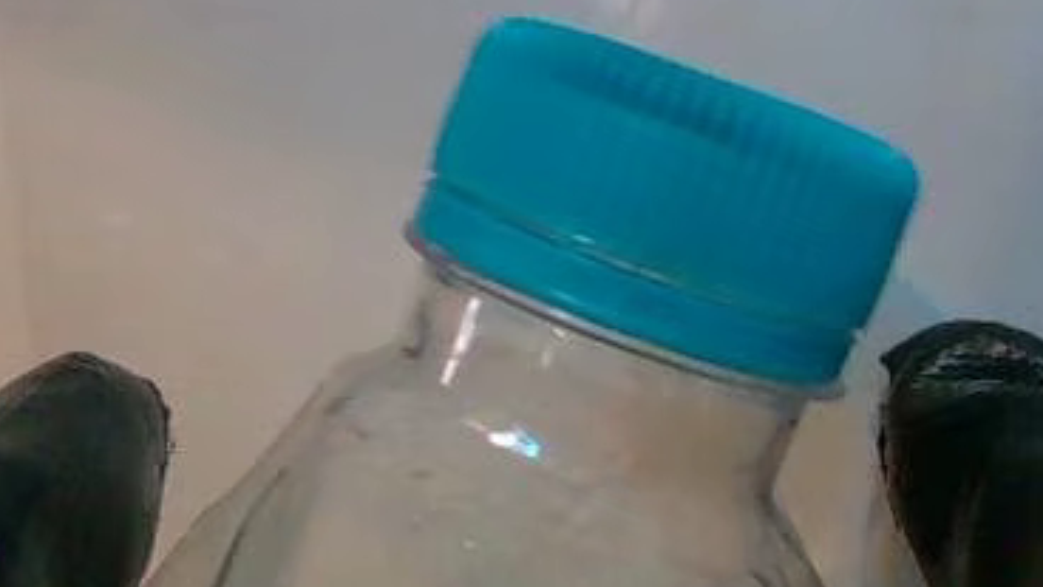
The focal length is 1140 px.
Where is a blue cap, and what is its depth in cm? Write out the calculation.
Pixel: (664, 194)
Opposite edges: (441, 129), (881, 285)
Apparent size = √((881 - 441)² + (285 - 129)²) = 467 px
Real size ≈ 3.3 cm
Distance from the camera = focal length × real size / apparent size = 1140 × 3.3 / 467 = 8.1 cm
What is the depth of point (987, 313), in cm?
10.8
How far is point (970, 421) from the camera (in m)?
0.085
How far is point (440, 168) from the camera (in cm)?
8.2
